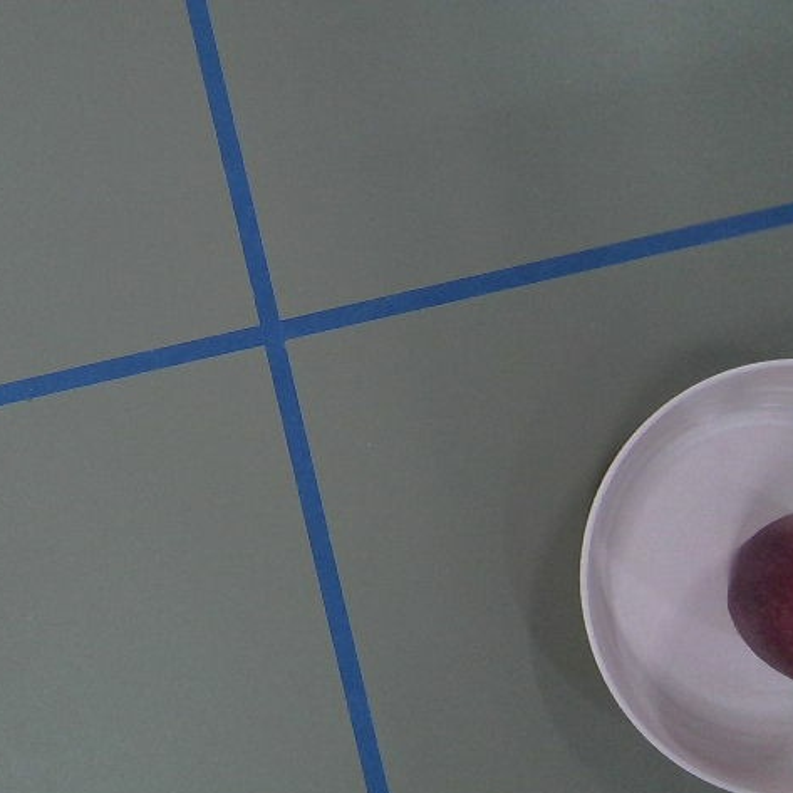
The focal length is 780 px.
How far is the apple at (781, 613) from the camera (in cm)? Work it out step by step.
Actual size: about 6.4 cm
Edges: (781, 518), (781, 671)
Size in the image = 671 - 518 = 153 px
Distance = focal length * actual size / size in the image = 780 * 6.4 / 153 = 32.6 cm
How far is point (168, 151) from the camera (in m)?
0.385
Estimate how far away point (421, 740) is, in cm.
37.7
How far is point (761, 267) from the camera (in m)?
0.382
